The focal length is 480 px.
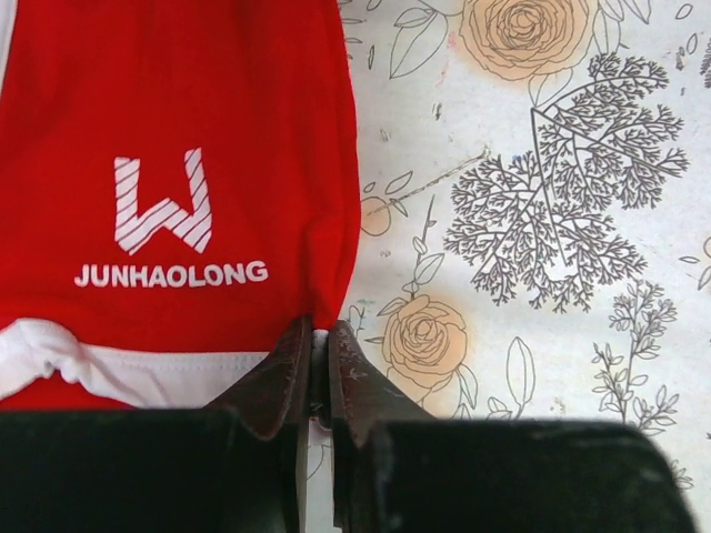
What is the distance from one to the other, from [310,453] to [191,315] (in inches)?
2.31

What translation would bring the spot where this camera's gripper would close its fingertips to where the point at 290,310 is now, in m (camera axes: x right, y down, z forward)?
(-0.009, -0.007, 0.001)

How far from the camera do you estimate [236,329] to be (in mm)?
151

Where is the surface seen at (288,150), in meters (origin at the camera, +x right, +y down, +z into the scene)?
(-0.021, -0.036, 0.148)

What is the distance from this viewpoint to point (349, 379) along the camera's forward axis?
0.312ft

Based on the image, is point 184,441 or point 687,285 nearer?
point 184,441

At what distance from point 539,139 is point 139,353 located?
0.475ft

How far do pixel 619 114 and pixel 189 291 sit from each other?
0.145m

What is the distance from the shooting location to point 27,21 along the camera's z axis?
6.04 inches

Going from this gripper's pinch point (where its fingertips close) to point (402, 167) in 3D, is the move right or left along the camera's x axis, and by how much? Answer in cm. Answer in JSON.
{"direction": "right", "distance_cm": 2.6}

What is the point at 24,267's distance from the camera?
15.2cm

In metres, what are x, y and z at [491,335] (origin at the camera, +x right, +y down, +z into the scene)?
(0.042, 0.022, 0.151)

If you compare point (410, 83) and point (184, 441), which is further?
point (410, 83)

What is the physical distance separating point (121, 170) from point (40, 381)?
0.076 meters

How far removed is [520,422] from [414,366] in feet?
0.392

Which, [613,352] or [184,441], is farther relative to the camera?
[613,352]

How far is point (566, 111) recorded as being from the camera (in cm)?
15.2

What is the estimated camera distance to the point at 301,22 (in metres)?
0.149

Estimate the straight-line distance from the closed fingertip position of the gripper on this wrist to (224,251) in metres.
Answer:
0.039

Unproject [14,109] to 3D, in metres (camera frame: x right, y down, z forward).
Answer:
(-0.115, -0.053, 0.153)

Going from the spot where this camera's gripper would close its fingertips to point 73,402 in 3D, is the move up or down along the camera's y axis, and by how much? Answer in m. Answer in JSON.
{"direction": "down", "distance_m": 0.025}

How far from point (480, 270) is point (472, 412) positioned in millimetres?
44

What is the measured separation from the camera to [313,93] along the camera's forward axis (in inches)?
5.84

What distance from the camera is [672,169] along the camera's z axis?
0.488ft

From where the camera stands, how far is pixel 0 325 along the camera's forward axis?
0.151m
